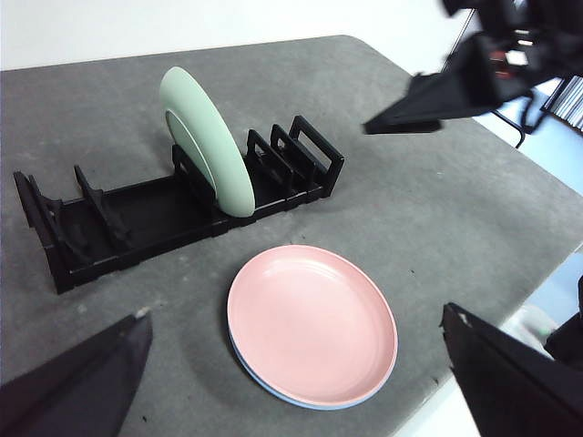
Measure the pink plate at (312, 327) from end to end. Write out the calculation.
True span ≈ 20.0 cm
Opposite edges: (248, 262), (377, 391)
Apparent span = sqrt((377 - 248)^2 + (391 - 262)^2) = 182 px
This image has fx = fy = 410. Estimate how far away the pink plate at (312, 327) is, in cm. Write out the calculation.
Depth = focal length * true span / apparent span = 410 * 20.0 / 182 = 45.1 cm
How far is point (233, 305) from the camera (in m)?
0.464
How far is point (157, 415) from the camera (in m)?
0.392
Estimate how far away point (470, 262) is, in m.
0.644
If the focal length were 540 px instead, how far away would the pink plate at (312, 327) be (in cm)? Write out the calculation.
Depth = focal length * true span / apparent span = 540 * 20.0 / 182 = 59.3 cm
